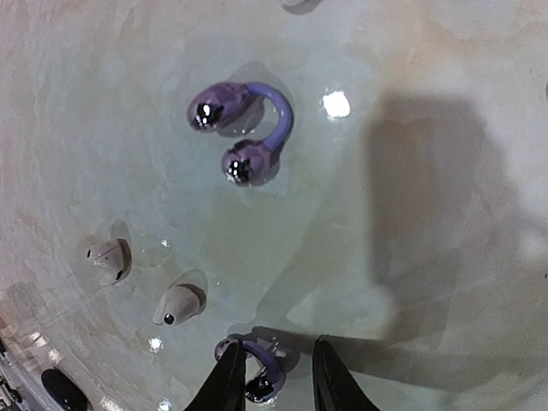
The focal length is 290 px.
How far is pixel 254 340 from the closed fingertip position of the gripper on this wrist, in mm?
14

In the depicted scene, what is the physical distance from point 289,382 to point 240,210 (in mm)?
73

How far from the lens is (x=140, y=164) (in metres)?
0.105

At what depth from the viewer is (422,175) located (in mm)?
72

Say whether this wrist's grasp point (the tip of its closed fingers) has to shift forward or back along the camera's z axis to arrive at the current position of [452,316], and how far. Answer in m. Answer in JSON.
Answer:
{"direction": "back", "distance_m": 0.017}

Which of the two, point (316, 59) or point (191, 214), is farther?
point (191, 214)

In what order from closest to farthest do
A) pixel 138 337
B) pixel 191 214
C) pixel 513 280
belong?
pixel 513 280 < pixel 191 214 < pixel 138 337

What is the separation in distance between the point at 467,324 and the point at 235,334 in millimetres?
85

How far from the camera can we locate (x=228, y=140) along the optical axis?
9.0cm

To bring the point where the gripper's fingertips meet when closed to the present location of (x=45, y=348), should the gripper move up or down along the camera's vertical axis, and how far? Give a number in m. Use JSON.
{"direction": "down", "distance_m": 0.097}

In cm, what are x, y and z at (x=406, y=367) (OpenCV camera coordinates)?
(4.6, 5.7, 8.5)

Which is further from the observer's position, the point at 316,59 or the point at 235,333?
the point at 235,333

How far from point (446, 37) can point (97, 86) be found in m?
0.135

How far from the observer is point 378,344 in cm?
8.6

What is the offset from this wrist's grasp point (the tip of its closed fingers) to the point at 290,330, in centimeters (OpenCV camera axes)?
(0.4, -0.8, 0.4)

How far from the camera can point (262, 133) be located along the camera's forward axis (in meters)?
0.085

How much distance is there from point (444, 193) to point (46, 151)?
0.191m

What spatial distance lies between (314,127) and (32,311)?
299 mm

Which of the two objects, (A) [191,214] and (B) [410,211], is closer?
(B) [410,211]

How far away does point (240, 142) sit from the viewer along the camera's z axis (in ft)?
0.265

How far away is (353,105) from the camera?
0.245 ft

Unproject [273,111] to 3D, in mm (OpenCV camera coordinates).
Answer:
(-1, -27, 83)

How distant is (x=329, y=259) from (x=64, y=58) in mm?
161

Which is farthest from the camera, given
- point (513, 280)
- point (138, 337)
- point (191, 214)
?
point (138, 337)

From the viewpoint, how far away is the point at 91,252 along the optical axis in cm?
10.5

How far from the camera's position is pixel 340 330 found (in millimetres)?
90

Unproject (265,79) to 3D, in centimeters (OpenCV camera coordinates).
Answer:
(-0.3, -3.7, 8.1)
